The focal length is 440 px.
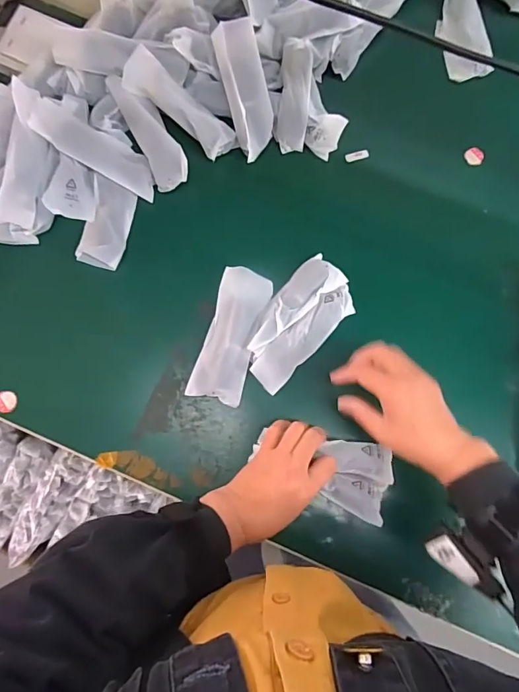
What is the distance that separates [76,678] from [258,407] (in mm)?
293

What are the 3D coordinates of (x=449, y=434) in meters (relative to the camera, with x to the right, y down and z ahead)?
(0.173, 0.080, 0.404)

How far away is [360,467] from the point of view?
471 mm

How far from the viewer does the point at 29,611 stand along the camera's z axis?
0.29m

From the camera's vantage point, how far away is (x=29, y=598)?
0.954 ft

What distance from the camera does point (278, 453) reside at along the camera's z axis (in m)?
0.45

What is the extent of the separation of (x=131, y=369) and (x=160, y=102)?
33.7cm

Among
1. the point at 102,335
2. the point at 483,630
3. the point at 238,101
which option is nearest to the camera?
the point at 483,630

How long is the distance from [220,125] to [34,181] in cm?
22.7

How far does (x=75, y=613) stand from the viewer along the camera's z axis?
0.31 m

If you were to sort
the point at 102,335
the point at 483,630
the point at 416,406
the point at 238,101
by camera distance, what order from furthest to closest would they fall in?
the point at 102,335 > the point at 238,101 > the point at 483,630 > the point at 416,406

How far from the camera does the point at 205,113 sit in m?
0.53

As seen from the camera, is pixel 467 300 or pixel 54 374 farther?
pixel 467 300

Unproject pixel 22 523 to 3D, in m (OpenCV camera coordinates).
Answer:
(-0.395, 0.297, 0.740)

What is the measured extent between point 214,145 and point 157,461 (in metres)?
0.38

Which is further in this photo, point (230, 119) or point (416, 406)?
point (230, 119)

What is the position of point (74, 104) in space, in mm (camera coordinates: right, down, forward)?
(-225, -293, 539)

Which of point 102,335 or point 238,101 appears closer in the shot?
point 238,101

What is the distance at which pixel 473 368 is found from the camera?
2.011 feet

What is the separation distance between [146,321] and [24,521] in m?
0.42

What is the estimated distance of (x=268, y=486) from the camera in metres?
0.42

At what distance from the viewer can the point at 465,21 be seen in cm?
58.2
